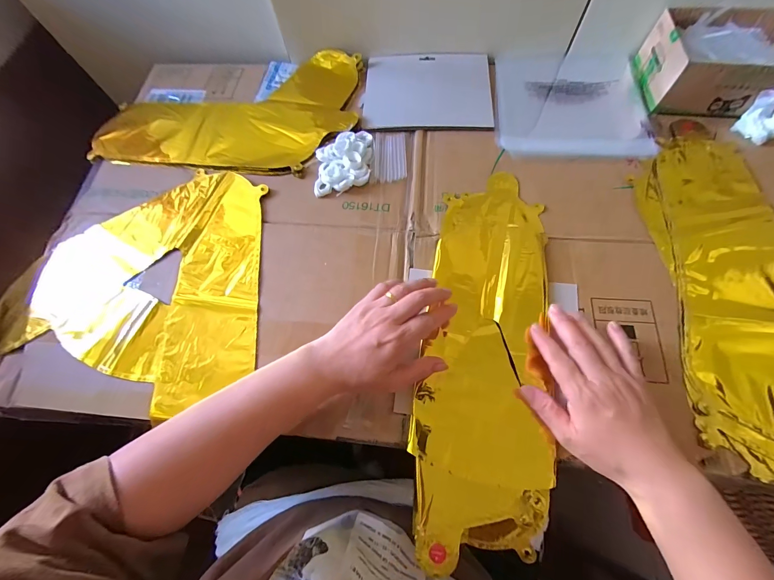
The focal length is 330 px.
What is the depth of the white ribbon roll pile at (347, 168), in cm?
44.8
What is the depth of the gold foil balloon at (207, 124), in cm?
51.2
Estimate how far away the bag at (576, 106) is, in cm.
48.6
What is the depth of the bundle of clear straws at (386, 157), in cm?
45.9
